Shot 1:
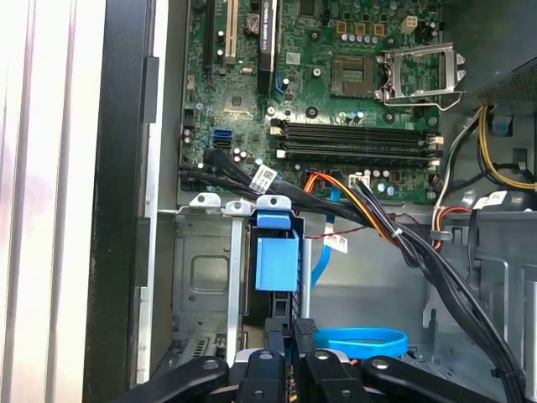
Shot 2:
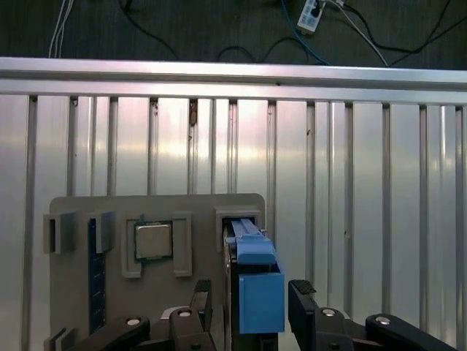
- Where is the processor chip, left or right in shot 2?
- left
